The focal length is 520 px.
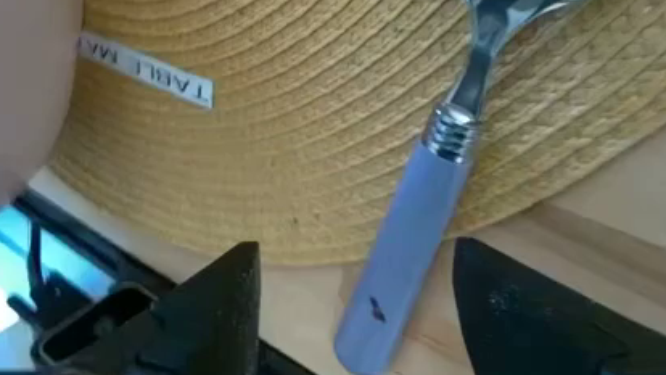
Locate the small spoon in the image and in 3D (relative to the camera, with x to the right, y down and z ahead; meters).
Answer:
(476, 100), at (0.030, -0.018, 0.108)

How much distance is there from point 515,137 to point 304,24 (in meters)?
0.06

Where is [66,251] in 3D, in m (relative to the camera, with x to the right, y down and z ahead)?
(-0.121, 0.029, 0.231)

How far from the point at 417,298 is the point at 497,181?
44 millimetres

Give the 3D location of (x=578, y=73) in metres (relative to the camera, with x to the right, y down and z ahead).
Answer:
(0.047, -0.022, 0.101)

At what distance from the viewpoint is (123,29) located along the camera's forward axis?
16.8 centimetres

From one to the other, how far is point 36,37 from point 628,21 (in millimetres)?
134

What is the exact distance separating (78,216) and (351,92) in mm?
163

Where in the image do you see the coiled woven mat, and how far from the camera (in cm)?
[316, 76], 13.4 cm

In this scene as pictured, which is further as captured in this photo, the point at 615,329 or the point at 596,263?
the point at 596,263

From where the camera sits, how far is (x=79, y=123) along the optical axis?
0.20 meters

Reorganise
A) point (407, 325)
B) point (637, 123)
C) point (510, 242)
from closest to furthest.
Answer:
1. point (637, 123)
2. point (510, 242)
3. point (407, 325)

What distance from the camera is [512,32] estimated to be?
98 mm

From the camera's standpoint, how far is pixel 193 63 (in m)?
0.16

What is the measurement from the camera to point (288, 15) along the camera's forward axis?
13.1 cm

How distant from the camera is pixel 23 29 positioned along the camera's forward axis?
0.405 ft

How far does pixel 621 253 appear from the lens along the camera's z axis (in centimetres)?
11.1

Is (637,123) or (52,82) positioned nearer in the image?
(637,123)

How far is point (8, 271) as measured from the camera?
25.1cm
